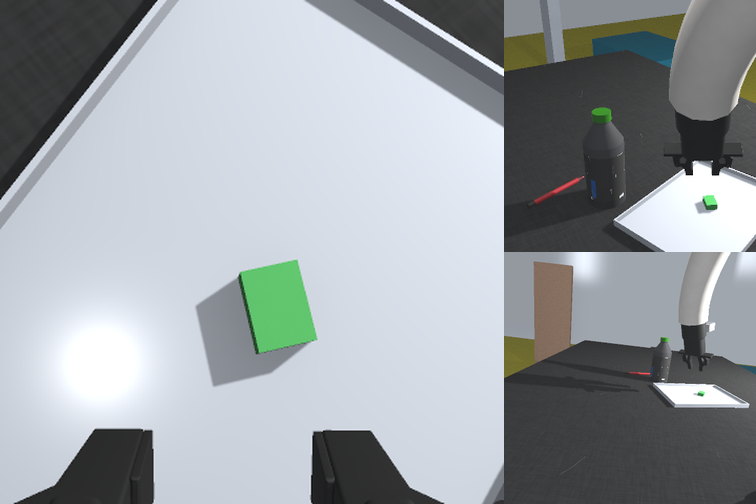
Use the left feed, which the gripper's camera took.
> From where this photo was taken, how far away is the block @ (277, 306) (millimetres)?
The camera is 194mm from the block @ (277, 306).
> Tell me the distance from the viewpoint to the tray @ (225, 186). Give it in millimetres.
Its depth is about 210mm.
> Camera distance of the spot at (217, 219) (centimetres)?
The depth is 20.8cm.
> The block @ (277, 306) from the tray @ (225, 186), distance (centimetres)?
approx 4.4cm
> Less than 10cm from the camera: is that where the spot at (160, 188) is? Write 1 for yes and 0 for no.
0
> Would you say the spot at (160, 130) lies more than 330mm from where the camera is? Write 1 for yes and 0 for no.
0
